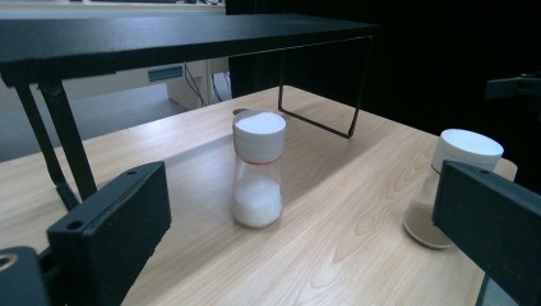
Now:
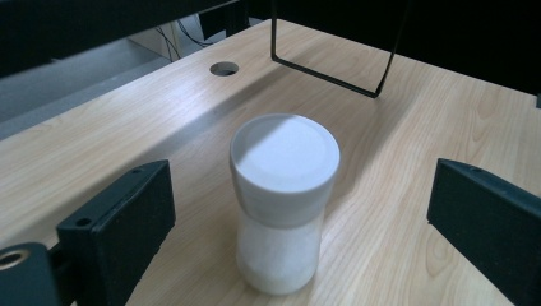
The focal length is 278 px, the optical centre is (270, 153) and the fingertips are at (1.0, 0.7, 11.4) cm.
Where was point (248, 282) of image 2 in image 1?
[235, 218]
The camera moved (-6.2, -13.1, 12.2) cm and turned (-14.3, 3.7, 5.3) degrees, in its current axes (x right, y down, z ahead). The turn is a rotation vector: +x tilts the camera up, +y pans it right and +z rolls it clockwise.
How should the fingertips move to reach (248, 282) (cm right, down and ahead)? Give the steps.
Match in image 1: (235, 218)
Lens distortion: small
With the camera's turn undone = (235, 218) rotated by (14.3, -3.7, -5.3) degrees = (221, 152)
Disparity in y = 152 - 282 = -130 px
Pixels from centre = 152 - 153 = -1 px
Depth = (focal length * move down - pixels from centre * move ahead) / disparity = (278 * (-13.1) - (-1) * 12.2) / (-130) = (-3641.8 - (-12.2)) / (-130) = -3629.6 / (-130) = 27.9 cm
Right of the camera = (x - centre x) * depth / focal length = (248 - 270) * 27.9 / 278 = -2.2 cm
Down from the camera = (y - centre y) * depth / focal length = (282 - 153) * 27.9 / 278 = 12.9 cm
From the fingertips = (right, down, depth) - fingertips = (-2.2, 12.9, 27.9) - (1.0, 0.7, 11.4) = (-3.2, 12.2, 16.5) cm
Between the fingers? no
